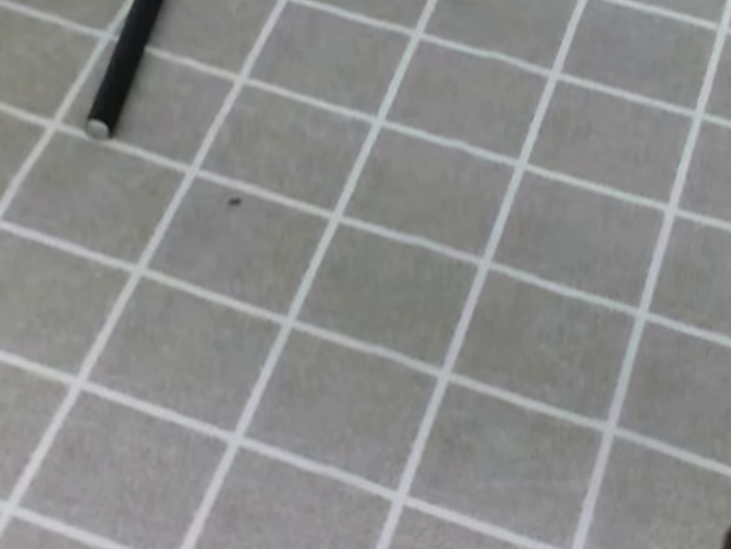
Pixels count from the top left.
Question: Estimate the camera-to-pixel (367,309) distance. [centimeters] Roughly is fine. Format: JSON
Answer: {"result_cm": 34}

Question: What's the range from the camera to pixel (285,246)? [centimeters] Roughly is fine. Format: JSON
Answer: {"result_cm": 35}

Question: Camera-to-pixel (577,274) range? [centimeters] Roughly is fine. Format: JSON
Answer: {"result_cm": 35}

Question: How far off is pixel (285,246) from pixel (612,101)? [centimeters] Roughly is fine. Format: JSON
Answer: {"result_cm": 12}

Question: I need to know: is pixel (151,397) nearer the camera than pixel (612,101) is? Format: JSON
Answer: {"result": true}

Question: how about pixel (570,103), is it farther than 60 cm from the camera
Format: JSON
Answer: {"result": false}

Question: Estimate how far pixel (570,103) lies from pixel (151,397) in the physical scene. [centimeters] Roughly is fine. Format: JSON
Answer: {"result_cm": 17}

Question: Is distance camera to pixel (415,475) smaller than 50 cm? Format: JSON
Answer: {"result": true}

